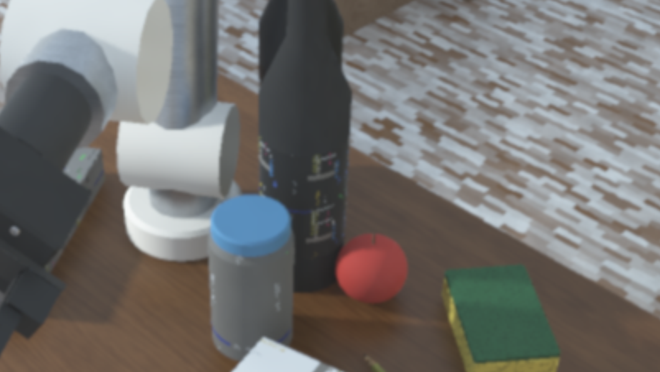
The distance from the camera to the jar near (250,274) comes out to 87 centimeters.
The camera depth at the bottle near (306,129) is 90 centimeters.
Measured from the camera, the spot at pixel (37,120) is 64 centimeters away.
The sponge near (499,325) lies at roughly 94 centimeters from the camera.
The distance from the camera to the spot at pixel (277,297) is 89 centimeters.
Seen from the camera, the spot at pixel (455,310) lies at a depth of 96 centimeters.
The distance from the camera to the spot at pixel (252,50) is 280 centimeters.
